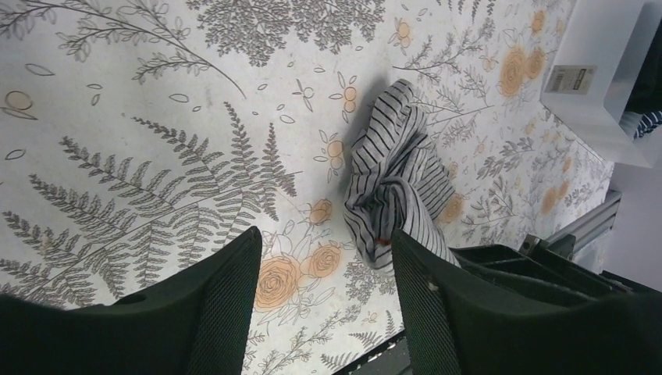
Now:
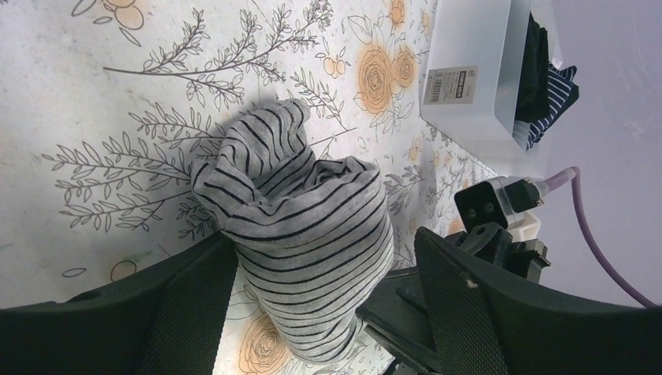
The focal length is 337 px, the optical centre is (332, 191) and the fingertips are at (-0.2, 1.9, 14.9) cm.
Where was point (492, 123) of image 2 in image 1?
[600, 112]
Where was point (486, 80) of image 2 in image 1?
[602, 78]
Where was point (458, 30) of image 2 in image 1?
[585, 35]
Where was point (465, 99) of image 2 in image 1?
[581, 91]
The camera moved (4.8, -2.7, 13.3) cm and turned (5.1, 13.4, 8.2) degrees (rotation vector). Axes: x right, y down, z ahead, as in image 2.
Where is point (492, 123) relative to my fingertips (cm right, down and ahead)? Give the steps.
Match in image 1: (600, 112)
Lens distortion: small, but the point shifts too little to triangulate reliably
Estimated depth ≈ 25.5 cm
Right of the camera = (x − centre x) × depth / focal length = (492 − 332) × 25.5 / 337 = 12.1 cm
Down from the camera = (y − centre y) × depth / focal length = (123 − 191) × 25.5 / 337 = -5.1 cm
From the fingertips = (right, down, depth) − fingertips = (12.1, -5.1, 25.5) − (-0.2, 1.9, 14.9) = (12.3, -7.0, 10.6) cm
Would closing now pinch that exact spot? no
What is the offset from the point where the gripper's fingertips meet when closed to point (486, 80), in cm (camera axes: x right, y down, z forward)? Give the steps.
Match in image 1: (602, 78)
Lens distortion: small, but the point shifts too little to triangulate reliably
Estimated depth ≈ 24.3 cm
Right of the camera = (x − centre x) × depth / focal length = (486 − 332) × 24.3 / 337 = 11.1 cm
Down from the camera = (y − centre y) × depth / focal length = (80 − 191) × 24.3 / 337 = -8.0 cm
From the fingertips = (right, down, depth) − fingertips = (11.1, -8.0, 24.3) − (-0.2, 1.9, 14.9) = (11.3, -9.9, 9.4) cm
Would closing now pinch that exact spot? no
